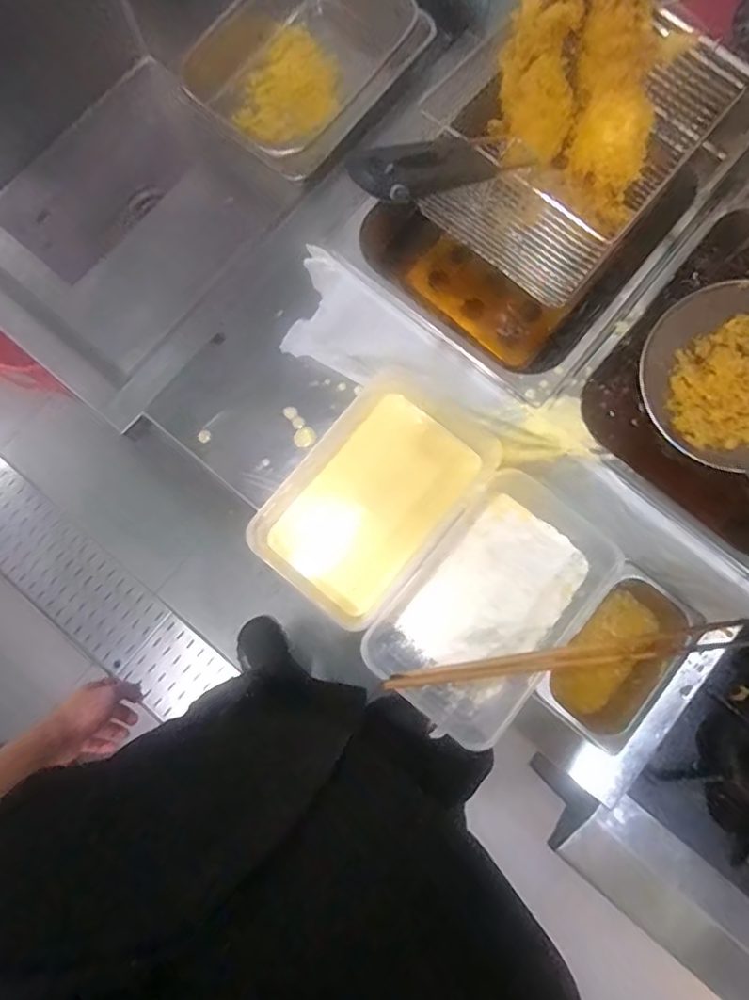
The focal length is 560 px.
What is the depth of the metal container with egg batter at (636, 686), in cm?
58.9
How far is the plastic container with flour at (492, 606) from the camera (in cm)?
60.3
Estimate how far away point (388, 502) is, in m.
0.58
